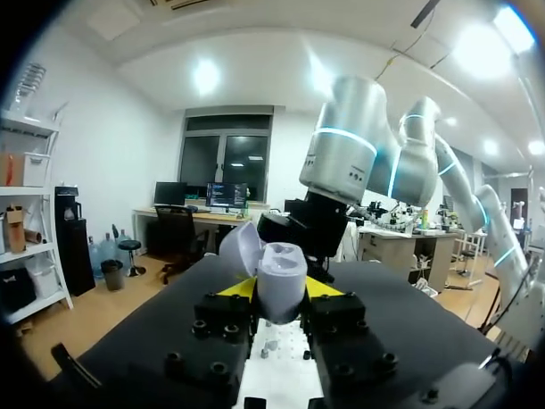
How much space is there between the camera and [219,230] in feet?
7.354

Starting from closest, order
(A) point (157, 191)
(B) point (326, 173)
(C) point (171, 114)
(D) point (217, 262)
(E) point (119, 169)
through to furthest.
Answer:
(B) point (326, 173) → (D) point (217, 262) → (E) point (119, 169) → (A) point (157, 191) → (C) point (171, 114)

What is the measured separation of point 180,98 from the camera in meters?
2.384

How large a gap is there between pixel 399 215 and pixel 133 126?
3853 mm

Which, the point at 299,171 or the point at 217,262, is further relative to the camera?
the point at 299,171

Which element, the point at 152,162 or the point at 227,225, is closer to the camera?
the point at 227,225

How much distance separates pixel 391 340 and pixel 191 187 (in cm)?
327.3

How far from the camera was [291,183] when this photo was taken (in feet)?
9.112

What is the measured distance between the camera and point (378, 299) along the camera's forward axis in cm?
35.9

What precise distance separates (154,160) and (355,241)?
3115 mm

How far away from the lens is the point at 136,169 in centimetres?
214.8

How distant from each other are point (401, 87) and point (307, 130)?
161.0 centimetres

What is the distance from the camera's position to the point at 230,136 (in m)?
2.978

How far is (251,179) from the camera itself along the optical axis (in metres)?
2.955

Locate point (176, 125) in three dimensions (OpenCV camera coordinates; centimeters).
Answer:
(-176.9, -143.9, 289.0)

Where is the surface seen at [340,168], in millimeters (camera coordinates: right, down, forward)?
(81, -43, 212)

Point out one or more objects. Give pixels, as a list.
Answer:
- white earbud case (283,271)

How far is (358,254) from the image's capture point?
1777 millimetres
